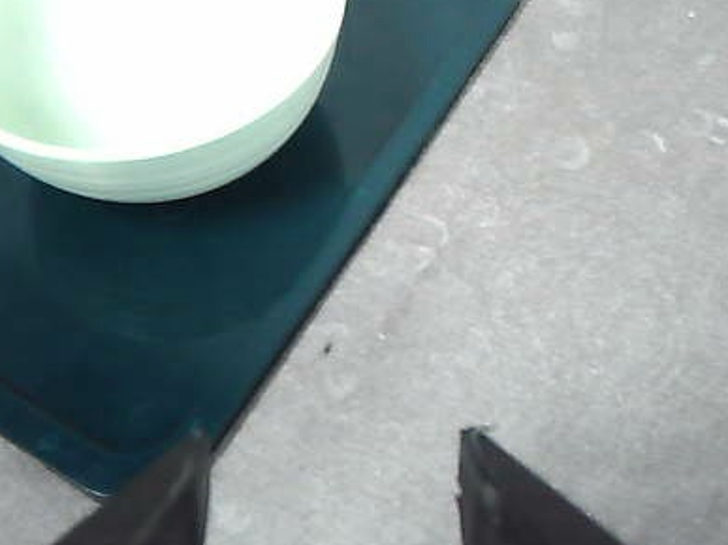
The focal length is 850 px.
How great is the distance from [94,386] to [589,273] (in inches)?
6.44

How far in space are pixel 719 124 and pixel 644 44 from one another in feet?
0.15

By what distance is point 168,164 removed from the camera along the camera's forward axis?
0.778ft

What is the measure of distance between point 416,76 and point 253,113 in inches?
4.09

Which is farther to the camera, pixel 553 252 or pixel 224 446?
pixel 553 252

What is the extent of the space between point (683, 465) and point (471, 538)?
6.38 inches

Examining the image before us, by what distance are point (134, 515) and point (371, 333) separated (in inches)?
7.10

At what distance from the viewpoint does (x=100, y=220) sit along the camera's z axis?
291mm

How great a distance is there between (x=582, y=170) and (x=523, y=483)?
21.7cm

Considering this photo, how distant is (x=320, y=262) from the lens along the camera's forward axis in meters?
0.28

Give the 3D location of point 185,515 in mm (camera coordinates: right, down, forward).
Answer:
(-22, 30, 105)

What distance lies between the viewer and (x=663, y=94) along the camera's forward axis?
32.5 cm

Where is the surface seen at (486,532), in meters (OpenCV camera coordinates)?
(0.015, 0.032, 0.106)

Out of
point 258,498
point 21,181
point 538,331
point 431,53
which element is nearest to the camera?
point 258,498

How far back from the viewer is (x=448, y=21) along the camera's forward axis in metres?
0.34

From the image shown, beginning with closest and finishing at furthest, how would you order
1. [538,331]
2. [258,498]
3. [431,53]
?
[258,498], [538,331], [431,53]

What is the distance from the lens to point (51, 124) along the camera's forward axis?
0.29 meters

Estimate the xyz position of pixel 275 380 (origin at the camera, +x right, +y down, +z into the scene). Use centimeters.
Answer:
(-2.8, 3.4, 26.6)

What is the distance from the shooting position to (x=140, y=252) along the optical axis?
0.935 feet

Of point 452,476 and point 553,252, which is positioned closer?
point 452,476

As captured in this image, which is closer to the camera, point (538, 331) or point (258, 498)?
point (258, 498)

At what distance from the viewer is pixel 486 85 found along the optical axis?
12.87 inches

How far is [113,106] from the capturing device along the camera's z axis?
30.7 centimetres
